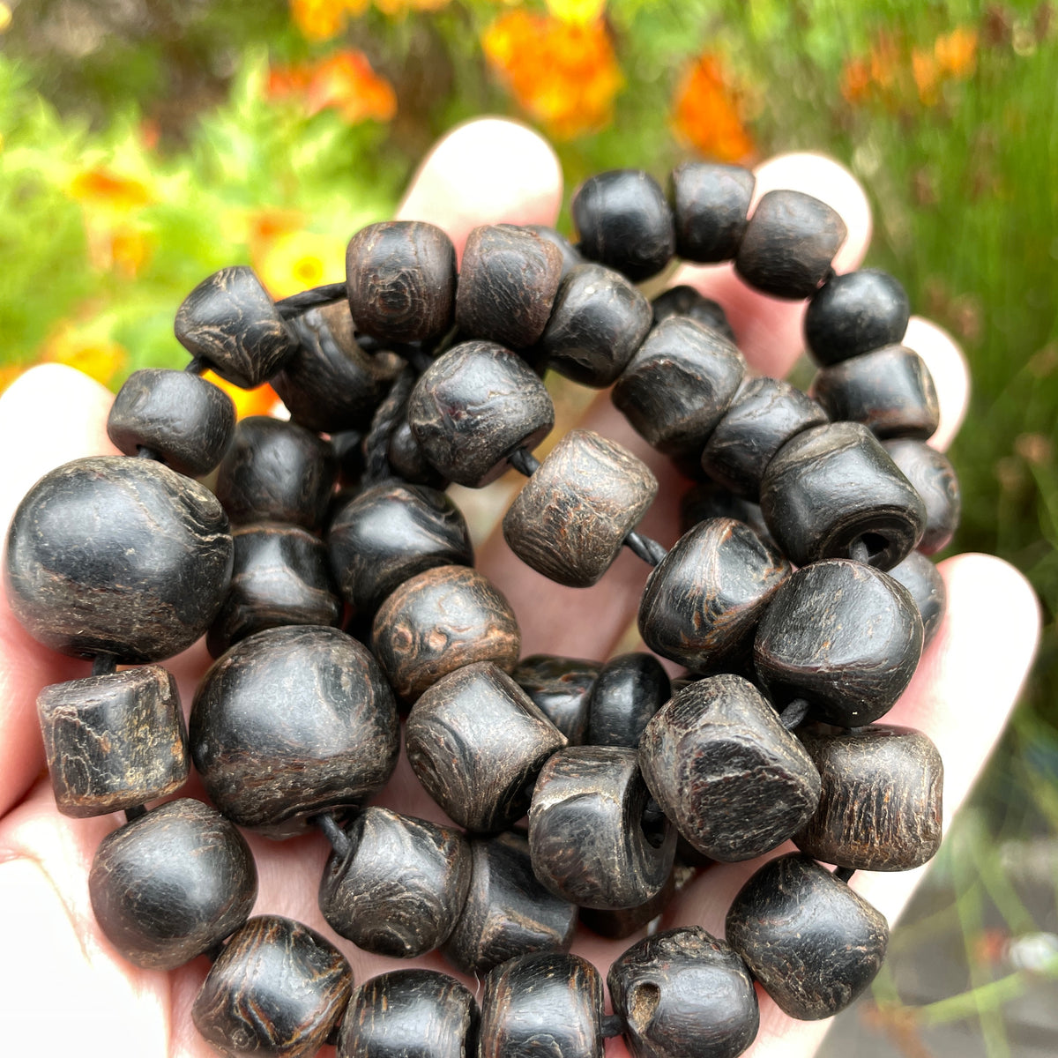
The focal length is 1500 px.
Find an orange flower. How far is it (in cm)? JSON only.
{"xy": [711, 112], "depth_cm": 58.3}
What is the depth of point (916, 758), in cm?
37.6
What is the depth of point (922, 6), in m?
0.495
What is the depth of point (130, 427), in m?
0.396
